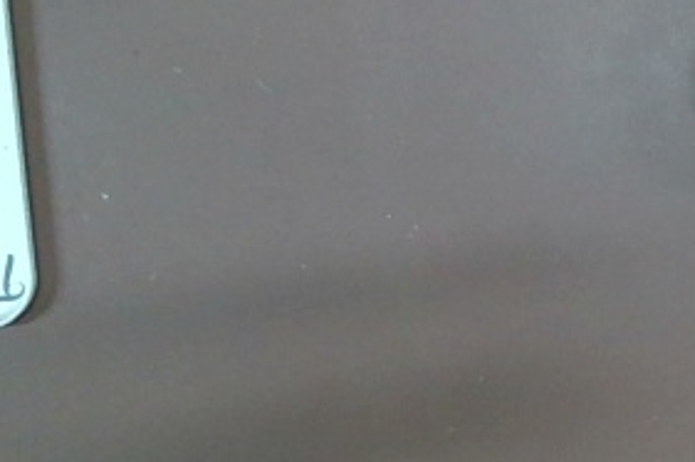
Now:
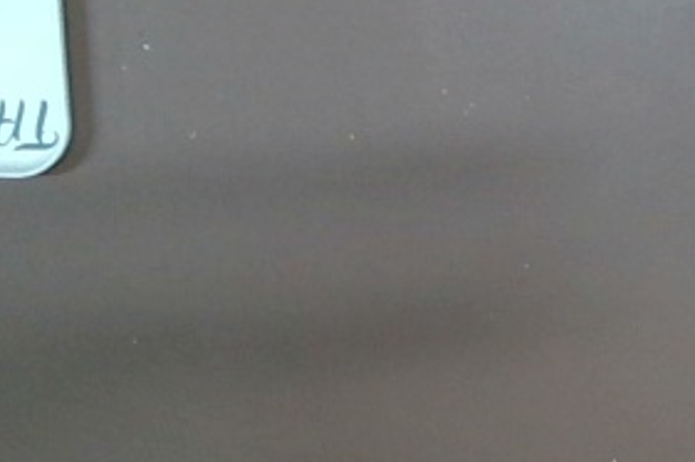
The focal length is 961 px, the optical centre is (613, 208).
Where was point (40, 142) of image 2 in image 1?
[8, 294]
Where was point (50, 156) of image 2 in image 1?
[17, 307]
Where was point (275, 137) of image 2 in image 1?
[230, 272]
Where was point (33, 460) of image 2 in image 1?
out of view
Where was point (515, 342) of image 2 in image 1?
[475, 454]
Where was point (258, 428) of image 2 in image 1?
out of view
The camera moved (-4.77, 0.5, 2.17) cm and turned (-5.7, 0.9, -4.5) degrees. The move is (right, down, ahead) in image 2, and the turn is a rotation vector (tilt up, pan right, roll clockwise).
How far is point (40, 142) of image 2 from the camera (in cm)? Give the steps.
Same point in image 1: (8, 294)
Lens distortion: too large to triangulate
Estimated depth ≈ 58.0 cm
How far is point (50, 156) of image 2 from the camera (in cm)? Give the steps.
Same point in image 1: (17, 307)
Lens distortion: too large to triangulate
Estimated depth ≈ 58.1 cm
